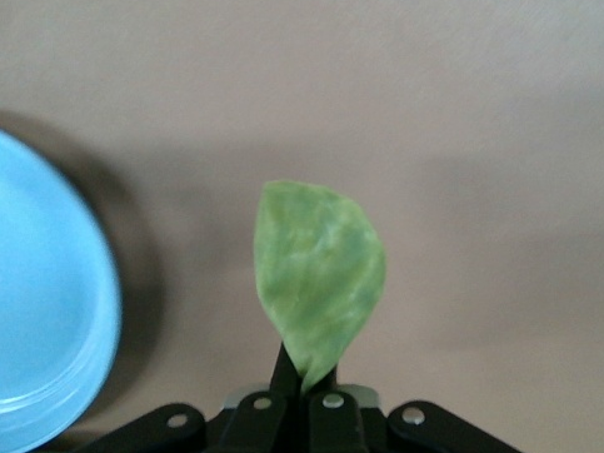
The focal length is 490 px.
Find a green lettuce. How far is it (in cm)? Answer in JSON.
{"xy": [318, 249], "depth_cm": 14.1}
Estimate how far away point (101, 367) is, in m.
0.26
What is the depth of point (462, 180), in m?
0.26
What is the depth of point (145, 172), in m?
0.26
